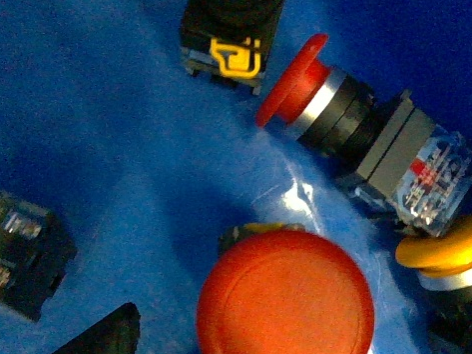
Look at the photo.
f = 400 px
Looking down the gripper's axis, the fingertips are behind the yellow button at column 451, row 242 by 4 cm.
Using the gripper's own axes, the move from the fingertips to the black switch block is 2 cm left, 6 cm up and 6 cm forward.
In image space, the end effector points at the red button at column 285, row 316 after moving up.
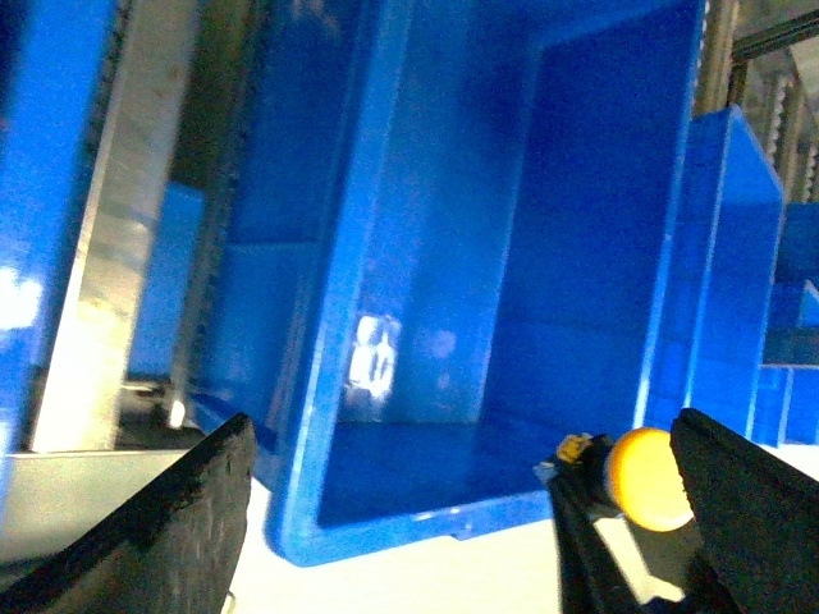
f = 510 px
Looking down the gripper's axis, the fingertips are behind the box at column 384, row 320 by 32 cm.
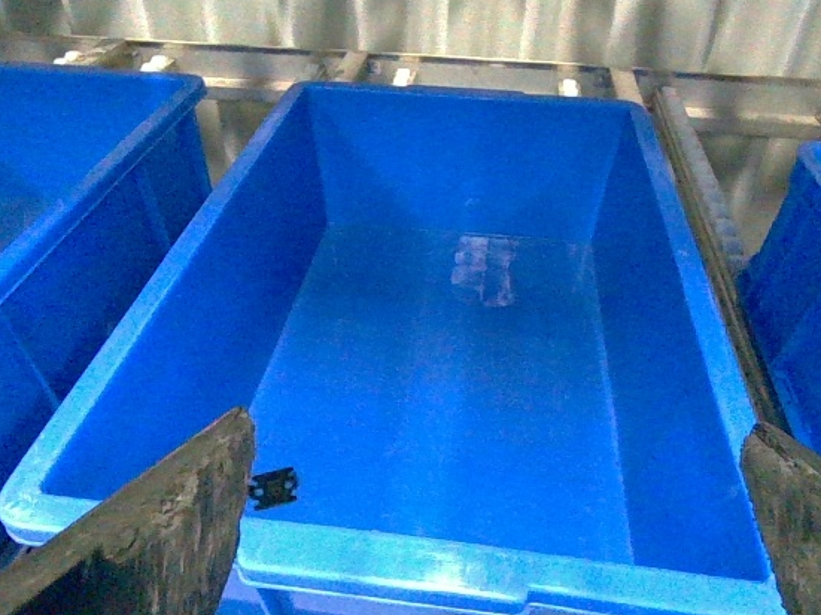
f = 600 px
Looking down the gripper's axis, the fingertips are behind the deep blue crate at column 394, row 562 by 7 cm.
